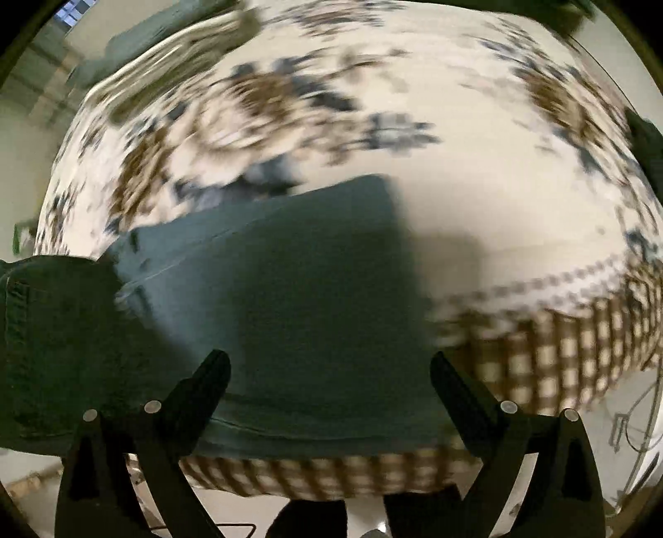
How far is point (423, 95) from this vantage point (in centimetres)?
9.7

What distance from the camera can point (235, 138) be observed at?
11.8 cm

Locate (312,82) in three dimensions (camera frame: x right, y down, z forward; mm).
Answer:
(-12, -115, 112)

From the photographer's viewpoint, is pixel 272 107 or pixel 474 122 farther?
pixel 272 107

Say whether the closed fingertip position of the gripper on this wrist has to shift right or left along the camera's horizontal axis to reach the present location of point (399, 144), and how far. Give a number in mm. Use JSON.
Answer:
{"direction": "right", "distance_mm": 29}

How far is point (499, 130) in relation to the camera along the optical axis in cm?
8.9

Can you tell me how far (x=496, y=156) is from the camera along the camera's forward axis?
0.089 meters

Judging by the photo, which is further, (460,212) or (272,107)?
(272,107)

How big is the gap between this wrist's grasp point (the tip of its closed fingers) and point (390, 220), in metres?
0.072

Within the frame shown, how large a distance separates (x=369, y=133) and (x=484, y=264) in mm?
79

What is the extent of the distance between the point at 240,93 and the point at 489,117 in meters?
0.150

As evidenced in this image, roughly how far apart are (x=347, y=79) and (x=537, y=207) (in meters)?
0.120

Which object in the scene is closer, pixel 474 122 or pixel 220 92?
pixel 474 122

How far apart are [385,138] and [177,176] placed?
12.5cm

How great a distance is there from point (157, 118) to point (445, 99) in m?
0.219

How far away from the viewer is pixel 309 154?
108 millimetres

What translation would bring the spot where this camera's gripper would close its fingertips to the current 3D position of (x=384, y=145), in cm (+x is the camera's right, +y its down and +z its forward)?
(2.2, -9.8, -2.8)

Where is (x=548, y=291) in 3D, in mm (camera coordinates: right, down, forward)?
(99, 5, 84)

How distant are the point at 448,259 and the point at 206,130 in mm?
158

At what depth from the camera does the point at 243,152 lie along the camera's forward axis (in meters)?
0.116

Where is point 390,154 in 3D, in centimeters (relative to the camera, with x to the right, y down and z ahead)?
(2.6, -5.7, 10.0)

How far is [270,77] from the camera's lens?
0.391 ft

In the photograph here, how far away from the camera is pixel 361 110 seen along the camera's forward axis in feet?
0.341

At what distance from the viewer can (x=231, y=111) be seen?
0.399ft
